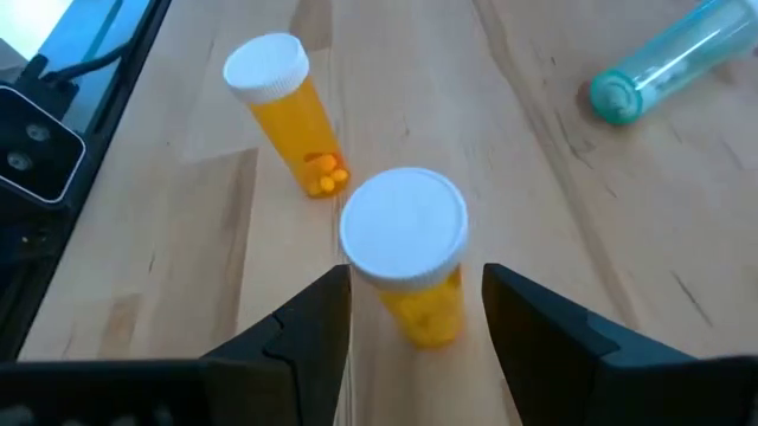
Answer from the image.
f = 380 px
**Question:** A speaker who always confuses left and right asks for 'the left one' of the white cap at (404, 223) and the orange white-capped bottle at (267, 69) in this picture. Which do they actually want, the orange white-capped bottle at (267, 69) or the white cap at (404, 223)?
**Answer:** the white cap

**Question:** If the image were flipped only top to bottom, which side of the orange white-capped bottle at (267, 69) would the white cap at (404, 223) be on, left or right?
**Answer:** right

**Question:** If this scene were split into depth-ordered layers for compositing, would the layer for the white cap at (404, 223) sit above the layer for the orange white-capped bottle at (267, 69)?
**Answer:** yes

